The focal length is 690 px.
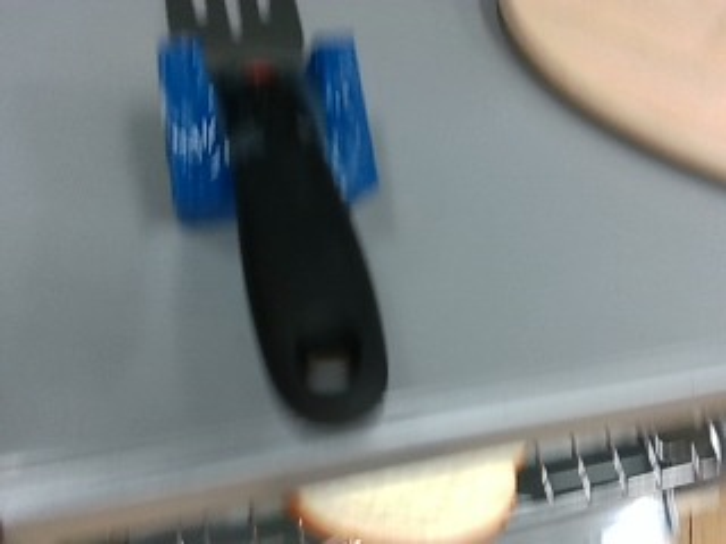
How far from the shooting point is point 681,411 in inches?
8.63

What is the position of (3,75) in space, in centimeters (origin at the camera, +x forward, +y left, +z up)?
(21.1, 11.2, 5.9)

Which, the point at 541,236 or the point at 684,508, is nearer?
the point at 541,236

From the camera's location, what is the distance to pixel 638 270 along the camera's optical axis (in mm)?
219

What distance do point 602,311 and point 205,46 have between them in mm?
149

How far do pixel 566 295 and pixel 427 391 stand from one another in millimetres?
54

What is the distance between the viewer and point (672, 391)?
8.33 inches

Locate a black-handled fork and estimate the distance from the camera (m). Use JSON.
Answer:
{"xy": [291, 239], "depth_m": 0.138}

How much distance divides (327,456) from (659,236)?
127 millimetres

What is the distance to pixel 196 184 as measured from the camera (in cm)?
16.8

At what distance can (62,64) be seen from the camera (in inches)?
8.47

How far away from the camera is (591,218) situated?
8.81 inches

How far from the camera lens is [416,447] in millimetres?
192

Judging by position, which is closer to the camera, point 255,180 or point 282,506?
point 255,180

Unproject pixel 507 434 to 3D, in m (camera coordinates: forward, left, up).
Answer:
(0.198, -0.038, -0.047)

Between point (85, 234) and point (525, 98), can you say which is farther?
point (525, 98)

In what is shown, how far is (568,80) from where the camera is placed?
0.230 m

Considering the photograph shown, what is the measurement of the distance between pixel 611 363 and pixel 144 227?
141 mm
